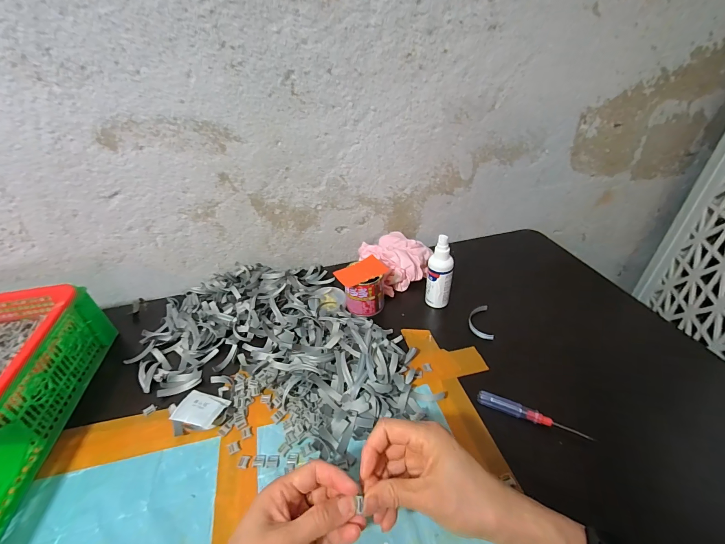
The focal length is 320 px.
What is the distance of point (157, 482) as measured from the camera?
346 mm

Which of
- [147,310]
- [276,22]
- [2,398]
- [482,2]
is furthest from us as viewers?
[147,310]

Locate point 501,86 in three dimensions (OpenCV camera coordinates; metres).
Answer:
(0.237, -0.316, 0.545)

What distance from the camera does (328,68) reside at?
469mm

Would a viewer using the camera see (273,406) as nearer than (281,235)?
Yes

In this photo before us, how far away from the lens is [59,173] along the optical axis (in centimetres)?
46.4

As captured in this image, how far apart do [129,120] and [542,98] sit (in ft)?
2.21

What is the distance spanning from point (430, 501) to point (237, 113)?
52.6cm

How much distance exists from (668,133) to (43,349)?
3.729ft

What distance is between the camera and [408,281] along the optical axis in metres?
0.58

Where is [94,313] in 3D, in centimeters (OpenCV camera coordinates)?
(-41.2, 6.4, 49.3)

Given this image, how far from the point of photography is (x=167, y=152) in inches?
18.85

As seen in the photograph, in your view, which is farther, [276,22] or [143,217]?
[143,217]

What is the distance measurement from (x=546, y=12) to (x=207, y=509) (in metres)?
0.80

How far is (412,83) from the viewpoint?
0.51 meters

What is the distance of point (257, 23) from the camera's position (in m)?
0.42

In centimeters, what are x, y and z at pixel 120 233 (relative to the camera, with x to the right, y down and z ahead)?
(-39.9, -6.3, 52.9)

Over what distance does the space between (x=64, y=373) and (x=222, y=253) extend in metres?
0.28

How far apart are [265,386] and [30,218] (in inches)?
17.68

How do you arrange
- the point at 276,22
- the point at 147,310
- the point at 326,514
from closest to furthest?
1. the point at 326,514
2. the point at 276,22
3. the point at 147,310

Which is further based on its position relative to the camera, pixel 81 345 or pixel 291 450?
pixel 81 345

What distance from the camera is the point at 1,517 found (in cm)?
32.6

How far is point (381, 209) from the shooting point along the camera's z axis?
624mm
